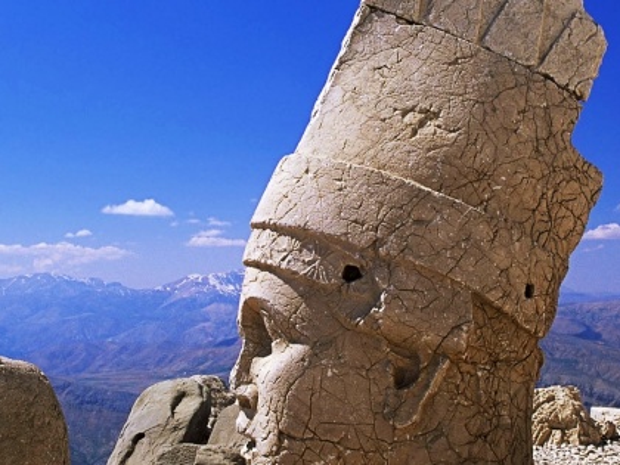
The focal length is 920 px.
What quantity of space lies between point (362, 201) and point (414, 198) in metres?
0.24

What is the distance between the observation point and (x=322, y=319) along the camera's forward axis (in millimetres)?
4250

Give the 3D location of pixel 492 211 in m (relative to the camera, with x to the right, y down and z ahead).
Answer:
(0.86, -0.10, 4.35)

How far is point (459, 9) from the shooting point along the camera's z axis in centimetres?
452

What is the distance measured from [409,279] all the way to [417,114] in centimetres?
82

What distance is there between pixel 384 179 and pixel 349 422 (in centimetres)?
113

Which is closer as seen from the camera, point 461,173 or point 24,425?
point 461,173

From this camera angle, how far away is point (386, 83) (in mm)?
4527

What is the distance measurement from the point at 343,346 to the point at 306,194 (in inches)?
29.1

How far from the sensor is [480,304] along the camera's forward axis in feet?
14.0

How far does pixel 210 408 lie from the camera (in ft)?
28.2

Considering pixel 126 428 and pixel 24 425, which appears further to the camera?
pixel 126 428

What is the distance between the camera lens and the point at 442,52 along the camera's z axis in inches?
177

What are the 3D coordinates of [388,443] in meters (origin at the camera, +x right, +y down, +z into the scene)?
(0.36, 0.96, 4.20)

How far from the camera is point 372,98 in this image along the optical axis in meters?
4.52

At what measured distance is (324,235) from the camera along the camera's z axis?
13.9 ft

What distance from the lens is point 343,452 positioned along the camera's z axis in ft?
13.9

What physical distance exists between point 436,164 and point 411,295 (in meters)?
0.64

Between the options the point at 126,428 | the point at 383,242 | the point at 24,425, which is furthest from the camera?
the point at 126,428

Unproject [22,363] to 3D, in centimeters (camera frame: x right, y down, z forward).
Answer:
(-183, 84, 594)

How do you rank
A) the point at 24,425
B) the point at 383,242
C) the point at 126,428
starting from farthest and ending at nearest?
the point at 126,428 → the point at 24,425 → the point at 383,242

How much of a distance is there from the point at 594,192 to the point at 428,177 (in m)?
1.11
